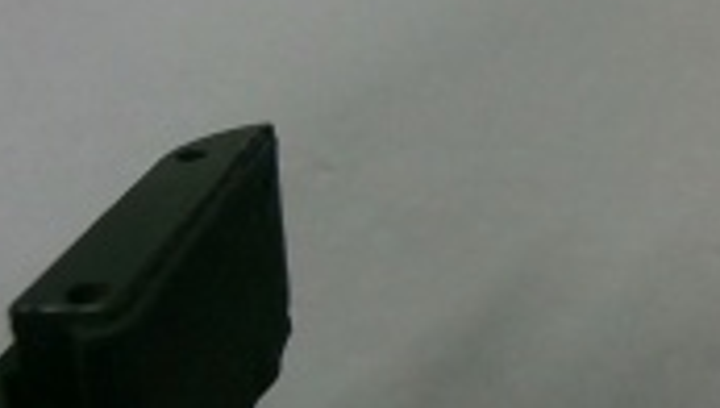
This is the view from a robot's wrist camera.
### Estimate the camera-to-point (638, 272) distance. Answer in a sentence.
The z-distance from the camera to point (638, 272) is 128mm.

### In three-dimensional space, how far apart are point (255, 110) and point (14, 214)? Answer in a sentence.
The distance separating point (255, 110) and point (14, 214) is roughly 43mm.

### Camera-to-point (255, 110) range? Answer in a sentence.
The distance from the camera to point (255, 110) is 158mm.

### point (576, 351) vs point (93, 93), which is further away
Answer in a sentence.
Between point (576, 351) and point (93, 93), the greater distance from the camera belongs to point (93, 93).

